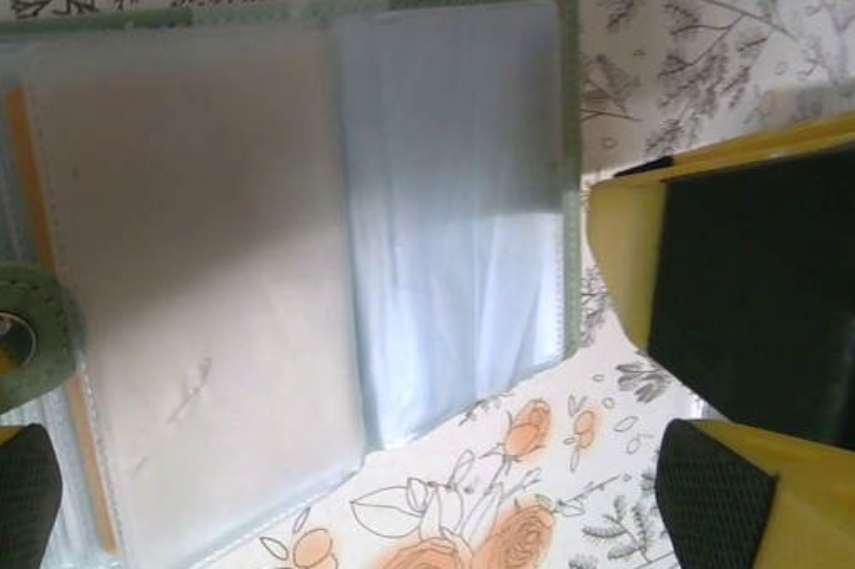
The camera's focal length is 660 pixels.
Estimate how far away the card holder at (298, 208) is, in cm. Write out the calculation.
Actual span ≈ 10.8 cm
Opposite edges: (184, 10), (225, 549)
Span in the image = √((225 − 184)² + (549 − 10)²) = 541 px
Depth = focal length × actual span / span in the image = 660 × 10.8 / 541 = 13.2 cm
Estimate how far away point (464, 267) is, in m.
0.156
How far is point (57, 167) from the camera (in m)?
0.106
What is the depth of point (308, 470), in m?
0.143
